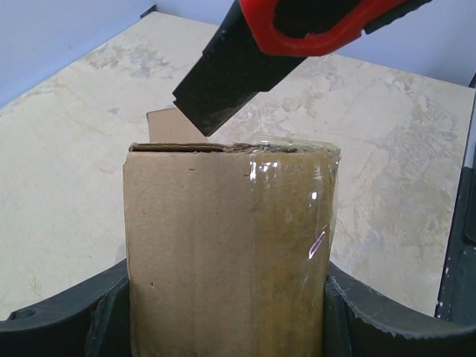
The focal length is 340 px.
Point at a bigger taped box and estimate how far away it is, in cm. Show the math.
Pixel: (229, 227)
Edges: (129, 273), (325, 273)
Size in the image = 325 − 129 = 196 px
Real size ≈ 5.8 cm
Depth = focal length × real size / size in the image = 340 × 5.8 / 196 = 10.1 cm
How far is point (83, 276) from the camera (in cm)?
37.2
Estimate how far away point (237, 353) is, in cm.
9.7
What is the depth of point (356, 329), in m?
0.077
